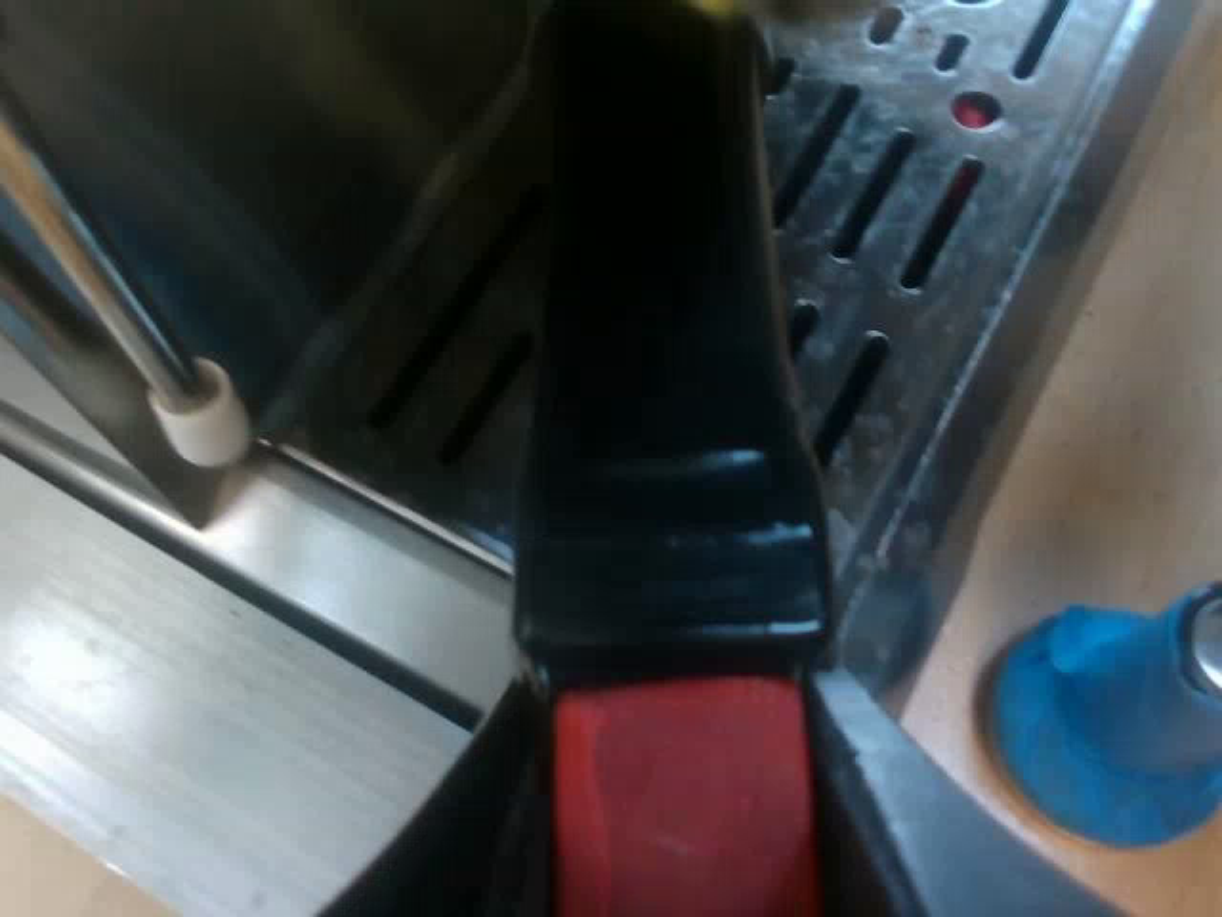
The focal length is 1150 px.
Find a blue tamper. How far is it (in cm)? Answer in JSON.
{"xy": [1100, 736], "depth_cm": 23.3}
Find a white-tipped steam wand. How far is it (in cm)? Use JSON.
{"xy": [193, 394], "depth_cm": 19.0}
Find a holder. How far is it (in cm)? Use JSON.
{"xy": [650, 230], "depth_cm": 11.0}
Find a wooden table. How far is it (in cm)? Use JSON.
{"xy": [1146, 440], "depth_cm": 28.9}
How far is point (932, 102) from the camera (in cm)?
25.9
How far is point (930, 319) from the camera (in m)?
0.24
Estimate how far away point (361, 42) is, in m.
0.21
